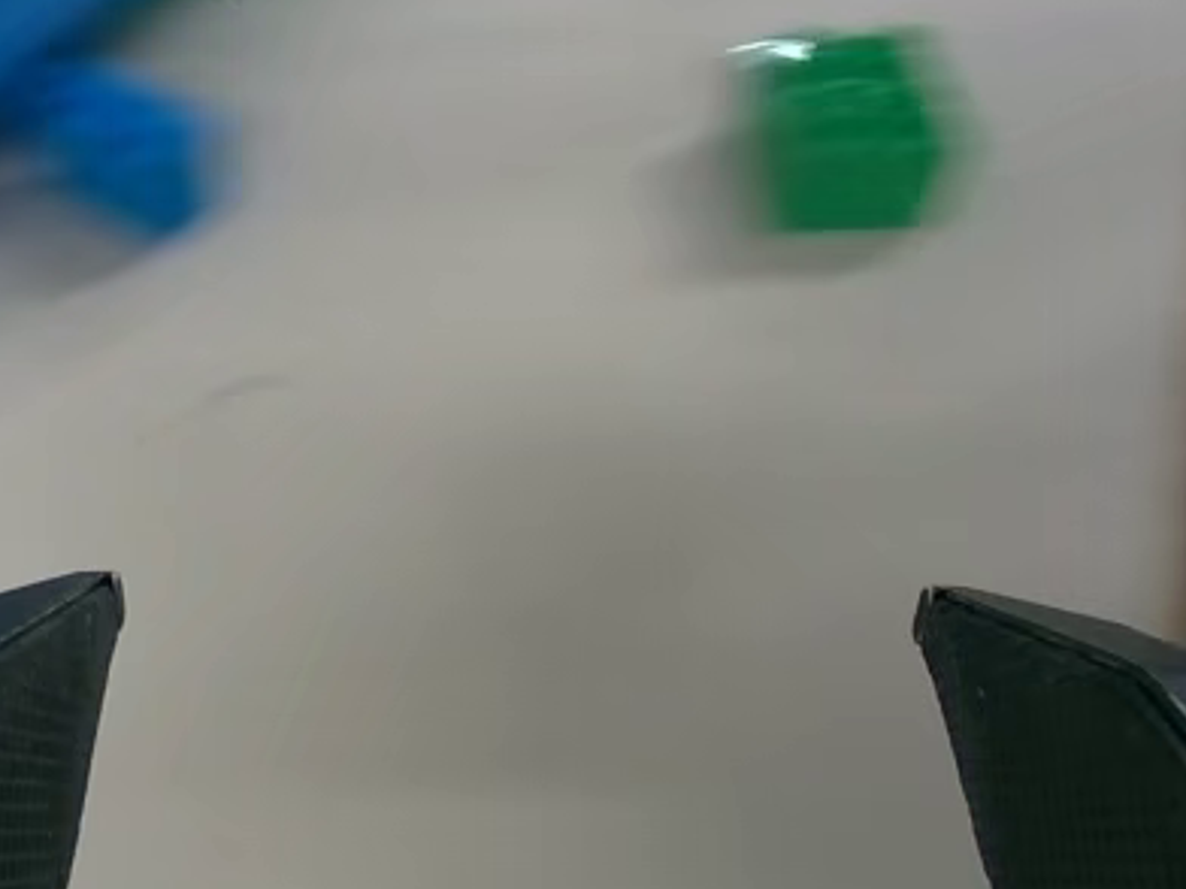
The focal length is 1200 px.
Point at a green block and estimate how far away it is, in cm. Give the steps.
Position in the image: (842, 104)
Opposite edges: (745, 135), (942, 127)
Size in pixels = sqrt((942 - 745)^2 + (135 - 127)^2) = 197 px
Physical size: about 3.4 cm
Depth = focal length * physical size / size in pixels = 1200 * 3.4 / 197 = 20.7 cm
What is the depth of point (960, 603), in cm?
10.0
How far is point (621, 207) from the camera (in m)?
0.216
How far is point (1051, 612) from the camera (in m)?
0.093
